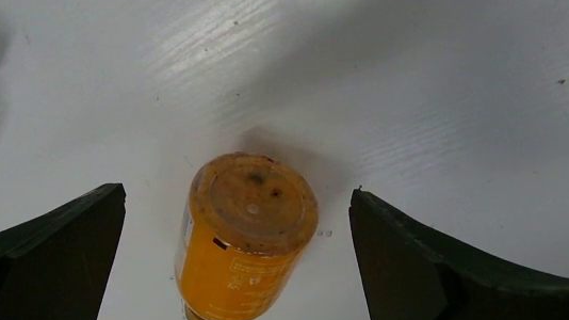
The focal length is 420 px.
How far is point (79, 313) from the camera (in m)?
0.11
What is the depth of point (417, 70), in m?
0.20
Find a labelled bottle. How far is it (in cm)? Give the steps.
Location: (249, 220)
Edge pixels: (183, 219), (290, 273)
Apparent span = √((290 - 183)² + (273 - 219)²) = 120 px
True span ≈ 5.5 cm
Depth = focal length · true span / apparent span = 420 · 5.5 / 120 = 19.2 cm
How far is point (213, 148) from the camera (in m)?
0.25
